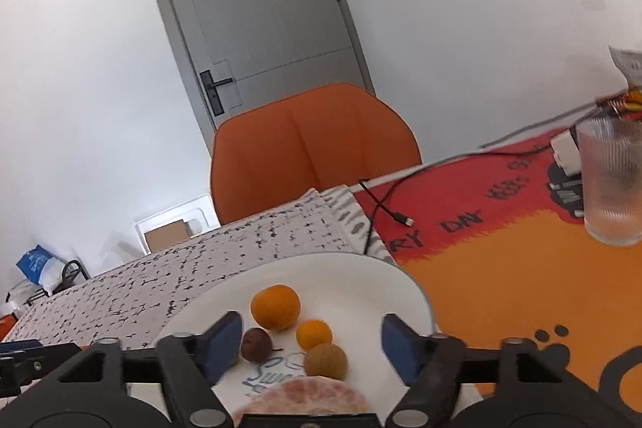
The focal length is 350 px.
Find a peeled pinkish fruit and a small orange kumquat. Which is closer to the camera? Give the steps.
Peeled pinkish fruit: at (307, 397), depth ≈ 17.7 cm
Small orange kumquat: at (313, 333), depth ≈ 22.3 cm
Comparison: 17.7 < 22.3
Closer: peeled pinkish fruit
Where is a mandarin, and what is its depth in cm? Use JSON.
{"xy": [276, 306], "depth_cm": 24.4}
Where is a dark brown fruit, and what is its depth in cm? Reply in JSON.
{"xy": [257, 344], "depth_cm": 23.3}
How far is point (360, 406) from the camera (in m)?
0.16
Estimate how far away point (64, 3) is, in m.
1.17
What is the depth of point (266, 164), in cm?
75.2
